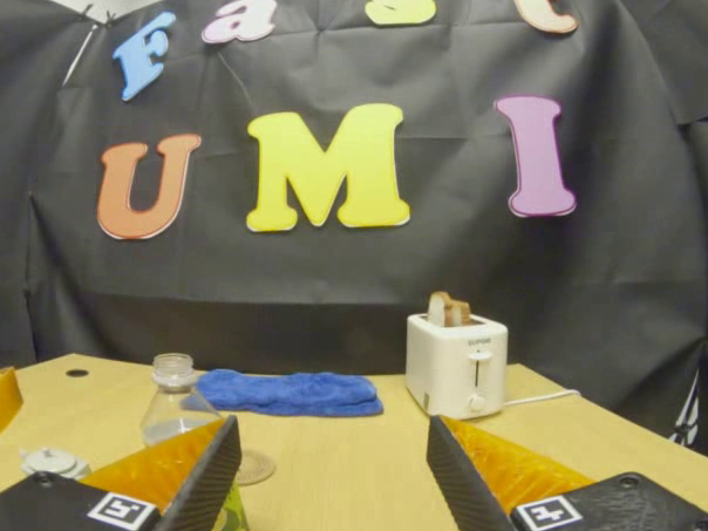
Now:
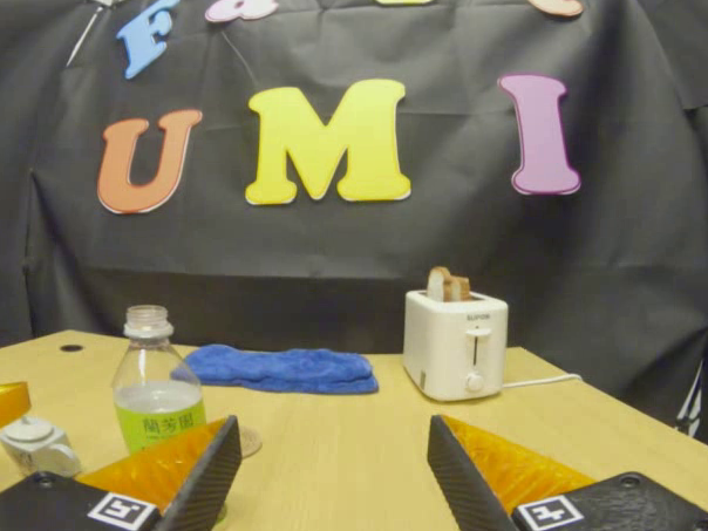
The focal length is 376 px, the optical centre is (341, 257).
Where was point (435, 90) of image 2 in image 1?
[432, 114]
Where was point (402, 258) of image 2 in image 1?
[403, 282]
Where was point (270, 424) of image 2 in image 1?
[279, 447]
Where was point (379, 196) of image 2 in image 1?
[379, 222]
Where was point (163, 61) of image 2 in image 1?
[160, 83]
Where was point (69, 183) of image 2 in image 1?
[69, 207]
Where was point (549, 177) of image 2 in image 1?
[545, 199]
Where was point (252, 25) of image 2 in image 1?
[249, 47]
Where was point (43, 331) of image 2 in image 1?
[47, 354]
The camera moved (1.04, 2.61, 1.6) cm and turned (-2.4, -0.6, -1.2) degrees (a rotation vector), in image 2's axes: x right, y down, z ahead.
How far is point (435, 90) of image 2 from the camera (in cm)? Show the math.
Same point in image 1: (432, 114)
Lens distortion: too large to triangulate
Depth ≈ 73.6 cm
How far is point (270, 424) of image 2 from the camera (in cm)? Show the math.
Same point in image 1: (279, 447)
Lens distortion: too large to triangulate
Depth ≈ 43.8 cm
